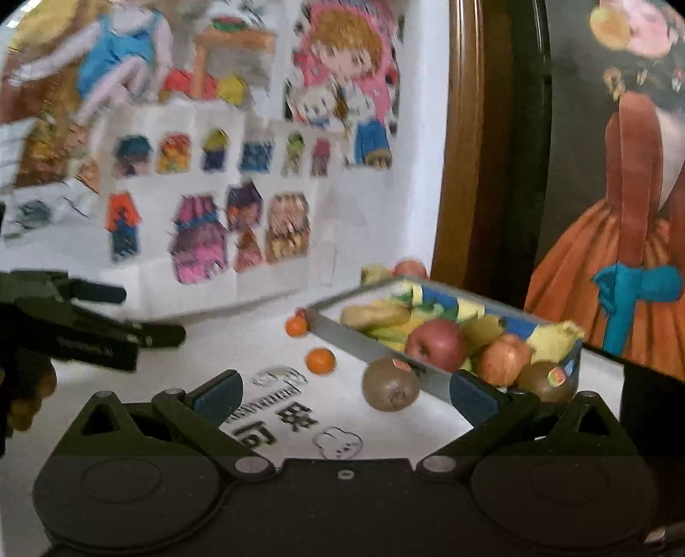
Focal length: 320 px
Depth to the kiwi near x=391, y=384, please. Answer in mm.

Depth: 293 millimetres.

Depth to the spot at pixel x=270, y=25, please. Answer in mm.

Depth: 324 millimetres.

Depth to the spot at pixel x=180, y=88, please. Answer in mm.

Depth: 289 millimetres.

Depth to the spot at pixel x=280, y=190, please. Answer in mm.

Depth: 440 millimetres.

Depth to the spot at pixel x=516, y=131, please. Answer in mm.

Depth: 644 millimetres.

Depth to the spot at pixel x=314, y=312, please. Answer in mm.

Depth: 432 millimetres.

